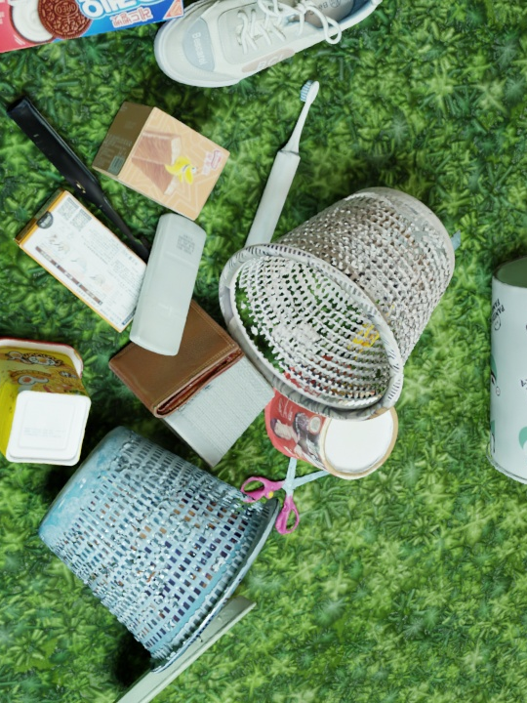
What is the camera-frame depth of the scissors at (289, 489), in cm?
115.2
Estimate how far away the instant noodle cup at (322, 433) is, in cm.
107.9
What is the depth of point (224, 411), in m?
0.977
